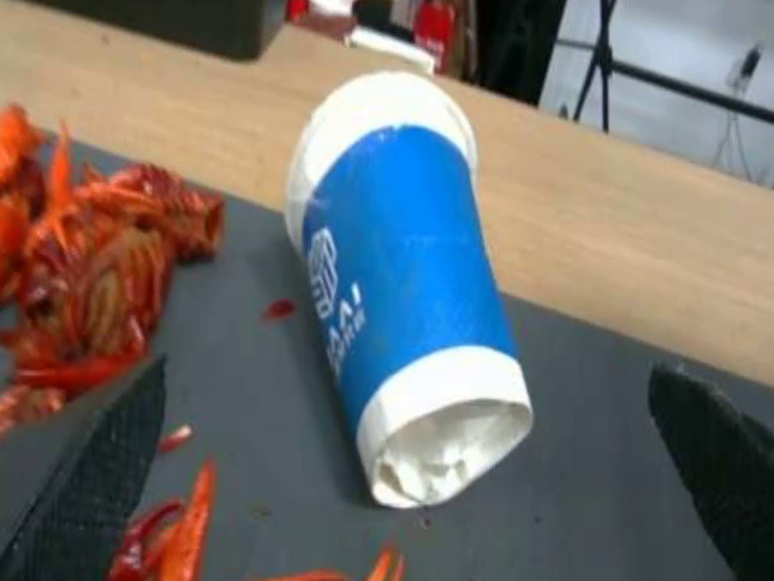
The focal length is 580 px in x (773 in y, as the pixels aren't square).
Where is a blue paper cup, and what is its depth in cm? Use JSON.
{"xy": [383, 230], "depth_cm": 22.3}
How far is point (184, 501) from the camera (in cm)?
21.5
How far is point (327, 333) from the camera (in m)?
0.24
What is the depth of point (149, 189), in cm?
29.9
